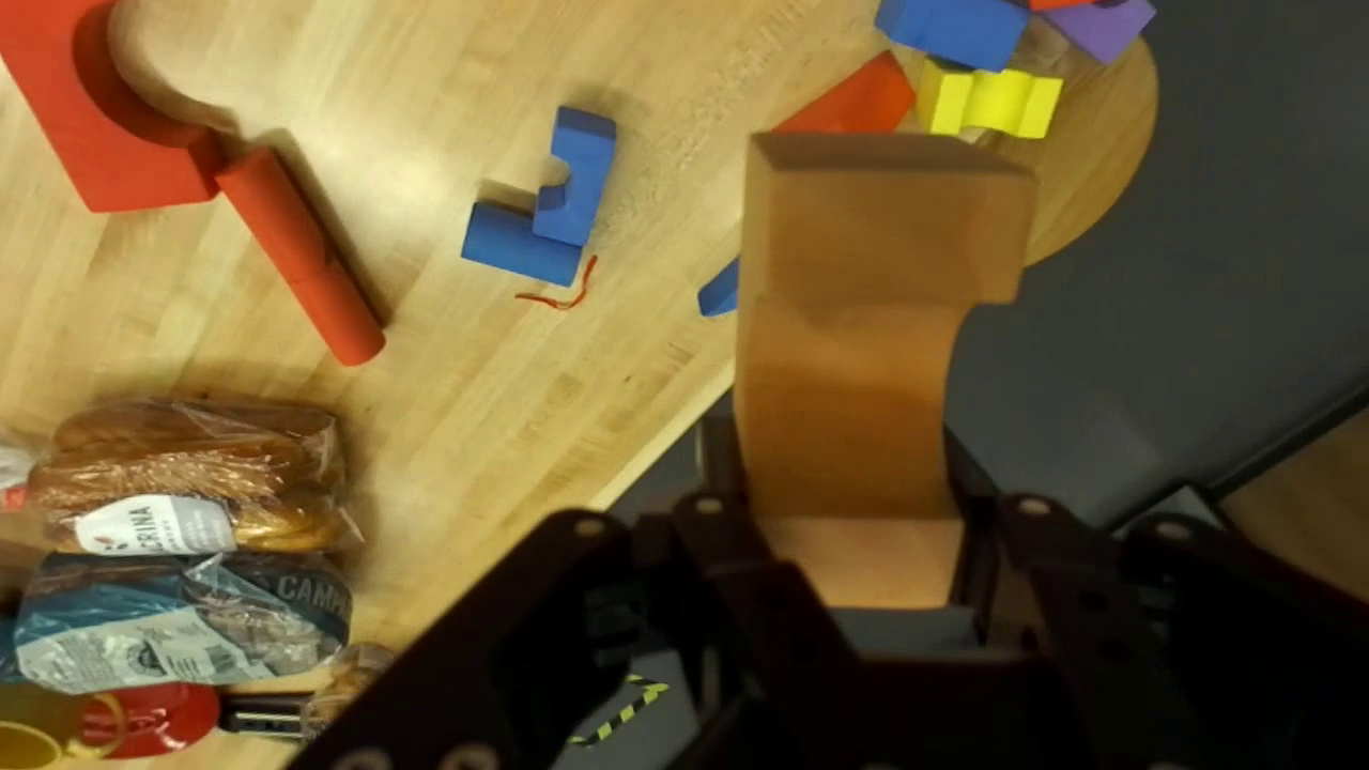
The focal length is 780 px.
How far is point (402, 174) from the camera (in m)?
0.52
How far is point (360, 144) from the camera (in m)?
0.50
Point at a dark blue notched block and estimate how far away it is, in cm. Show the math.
Location: (586, 132)
Endpoints: (560, 241), (590, 113)
Apparent size = sqrt((590 - 560)^2 + (241 - 113)^2) = 131 px
Physical size: about 8.2 cm
Distance from the camera = focal length * physical size / apparent size = 780 * 8.2 / 131 = 48.8 cm
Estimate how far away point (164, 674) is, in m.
0.69
